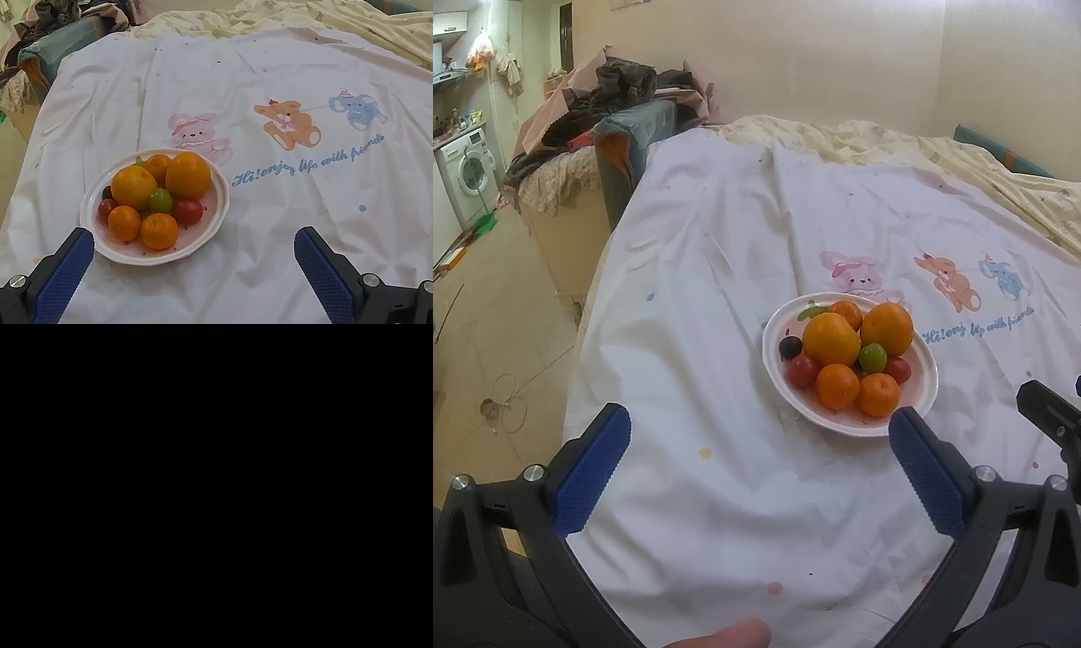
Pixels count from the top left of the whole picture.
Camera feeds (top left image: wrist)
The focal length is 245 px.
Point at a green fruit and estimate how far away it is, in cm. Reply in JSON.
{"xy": [160, 200], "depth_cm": 28.7}
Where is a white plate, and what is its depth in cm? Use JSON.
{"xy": [215, 225], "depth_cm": 26.7}
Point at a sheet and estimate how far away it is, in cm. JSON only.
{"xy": [303, 213], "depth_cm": 27.3}
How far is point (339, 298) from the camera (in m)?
0.063
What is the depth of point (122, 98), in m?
0.535
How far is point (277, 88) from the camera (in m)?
0.480
